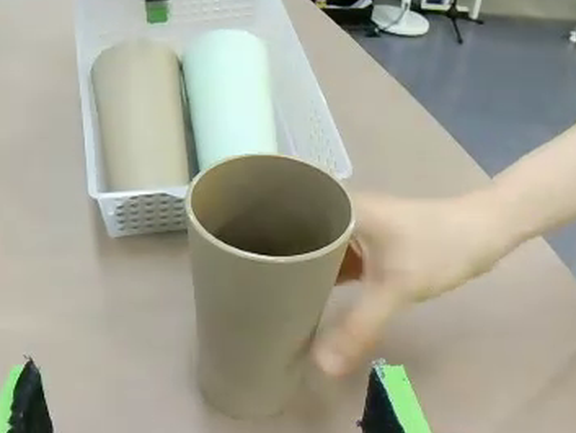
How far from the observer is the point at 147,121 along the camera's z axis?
0.481 metres

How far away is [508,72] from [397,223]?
293.1cm

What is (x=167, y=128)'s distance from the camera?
1.606 ft

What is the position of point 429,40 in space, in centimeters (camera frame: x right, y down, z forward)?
(79.9, -95.6, 311.8)

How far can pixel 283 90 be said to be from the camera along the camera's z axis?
0.605m

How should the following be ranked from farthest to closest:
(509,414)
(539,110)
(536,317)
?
(539,110), (536,317), (509,414)

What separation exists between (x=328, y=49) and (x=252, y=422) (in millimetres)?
599

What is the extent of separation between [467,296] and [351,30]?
2815 millimetres

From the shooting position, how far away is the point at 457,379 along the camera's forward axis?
1.375 ft

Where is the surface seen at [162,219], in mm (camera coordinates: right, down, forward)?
(-103, 3, 482)

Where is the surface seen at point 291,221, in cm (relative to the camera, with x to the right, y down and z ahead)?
(0.2, 0.3, 35.4)

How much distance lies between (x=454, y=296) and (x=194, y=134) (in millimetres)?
265

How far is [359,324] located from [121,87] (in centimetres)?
29.8

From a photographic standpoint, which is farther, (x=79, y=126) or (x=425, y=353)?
(x=79, y=126)

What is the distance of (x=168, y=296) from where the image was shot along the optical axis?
451mm

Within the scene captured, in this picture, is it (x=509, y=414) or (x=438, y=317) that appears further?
(x=438, y=317)

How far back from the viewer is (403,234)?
0.325 meters

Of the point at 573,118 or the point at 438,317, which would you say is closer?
the point at 438,317

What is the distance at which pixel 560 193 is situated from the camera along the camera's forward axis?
345 mm

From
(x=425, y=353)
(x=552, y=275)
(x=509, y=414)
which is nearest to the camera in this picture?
(x=509, y=414)

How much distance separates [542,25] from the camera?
3654mm

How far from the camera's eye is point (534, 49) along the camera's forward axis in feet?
10.674

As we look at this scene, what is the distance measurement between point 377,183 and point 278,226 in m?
0.258
